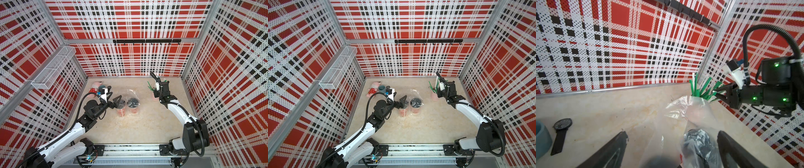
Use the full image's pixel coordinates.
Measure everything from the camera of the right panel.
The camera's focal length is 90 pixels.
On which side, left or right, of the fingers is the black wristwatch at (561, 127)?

Confirmed: left.

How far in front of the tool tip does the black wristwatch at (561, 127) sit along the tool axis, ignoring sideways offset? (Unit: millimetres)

About 147 millimetres.

